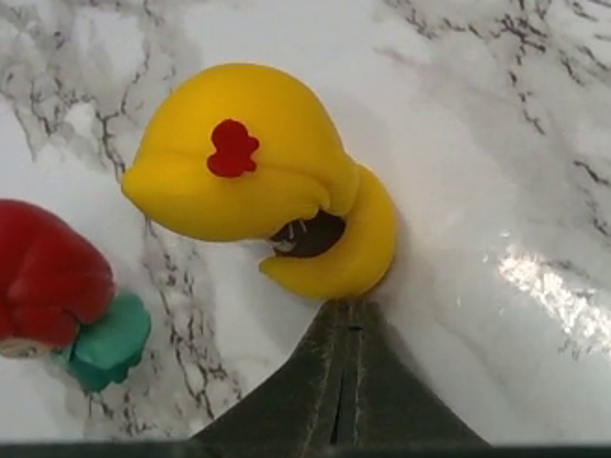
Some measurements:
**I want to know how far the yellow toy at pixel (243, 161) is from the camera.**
Roughly 11.6 cm.

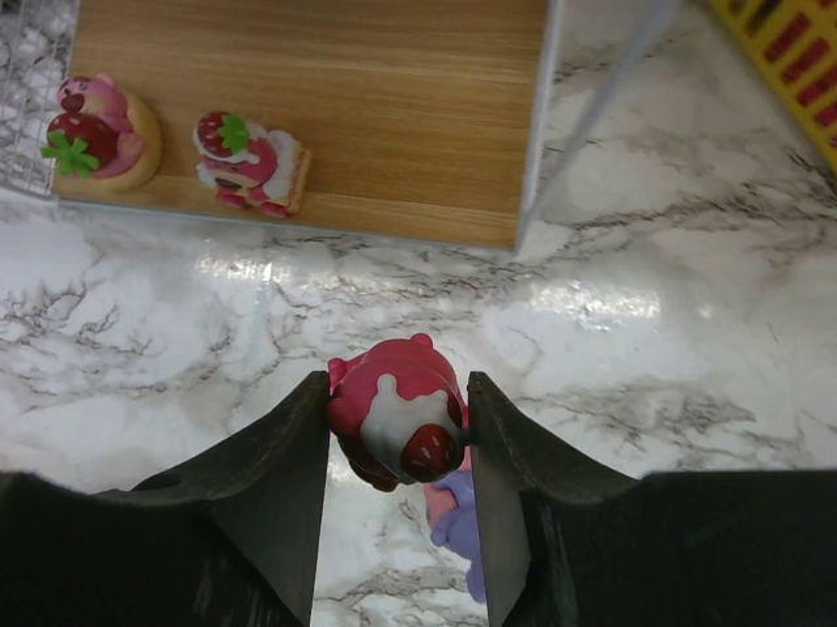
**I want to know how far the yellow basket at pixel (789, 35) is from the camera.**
Roughly 24.9 cm.

